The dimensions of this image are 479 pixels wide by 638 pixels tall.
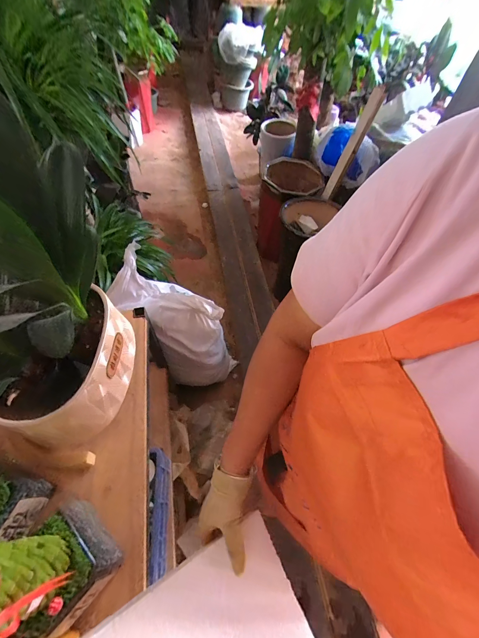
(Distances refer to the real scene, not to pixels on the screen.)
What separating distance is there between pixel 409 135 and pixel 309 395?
69.01 inches

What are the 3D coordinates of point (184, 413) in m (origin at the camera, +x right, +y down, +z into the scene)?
(-0.241, 0.412, 1.183)

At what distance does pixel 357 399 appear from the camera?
22.5 cm

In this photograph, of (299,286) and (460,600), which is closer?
(460,600)

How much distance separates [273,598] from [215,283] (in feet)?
5.44

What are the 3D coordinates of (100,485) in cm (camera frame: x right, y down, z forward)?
(-27.9, 33.5, 54.7)

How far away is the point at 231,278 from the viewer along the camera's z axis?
1936mm

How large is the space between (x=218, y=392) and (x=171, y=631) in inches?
45.01

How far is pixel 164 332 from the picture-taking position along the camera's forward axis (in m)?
0.90

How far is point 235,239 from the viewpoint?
80.13 inches

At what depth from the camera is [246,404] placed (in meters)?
0.42

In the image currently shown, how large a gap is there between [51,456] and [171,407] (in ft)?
2.36

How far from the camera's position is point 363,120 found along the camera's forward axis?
48.69 inches

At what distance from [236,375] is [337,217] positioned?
1322mm

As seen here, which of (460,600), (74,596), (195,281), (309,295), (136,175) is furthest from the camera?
(136,175)

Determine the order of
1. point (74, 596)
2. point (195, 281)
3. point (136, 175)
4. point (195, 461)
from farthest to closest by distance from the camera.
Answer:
point (136, 175) → point (195, 281) → point (195, 461) → point (74, 596)

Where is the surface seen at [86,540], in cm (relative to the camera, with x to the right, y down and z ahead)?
(-23.3, 33.8, 41.5)

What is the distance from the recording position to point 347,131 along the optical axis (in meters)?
1.30

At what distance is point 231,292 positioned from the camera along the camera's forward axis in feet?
6.13

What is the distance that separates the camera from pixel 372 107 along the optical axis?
1231 mm

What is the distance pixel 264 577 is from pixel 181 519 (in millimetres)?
844

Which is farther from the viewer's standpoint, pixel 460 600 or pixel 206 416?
pixel 206 416

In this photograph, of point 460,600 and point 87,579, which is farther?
point 87,579
